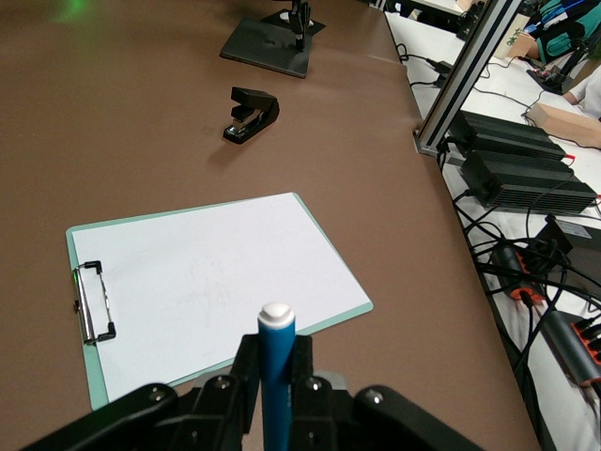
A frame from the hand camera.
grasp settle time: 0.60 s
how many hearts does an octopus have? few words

three hearts

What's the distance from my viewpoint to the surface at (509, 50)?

Around 1.645 metres.

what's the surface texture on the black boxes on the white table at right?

parallel ridges

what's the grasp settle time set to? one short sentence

The grasp settle time is 0.60 s.

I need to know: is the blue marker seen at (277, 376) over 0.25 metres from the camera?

Nope.

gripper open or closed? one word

Closed

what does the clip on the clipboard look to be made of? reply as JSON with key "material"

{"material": "metal"}

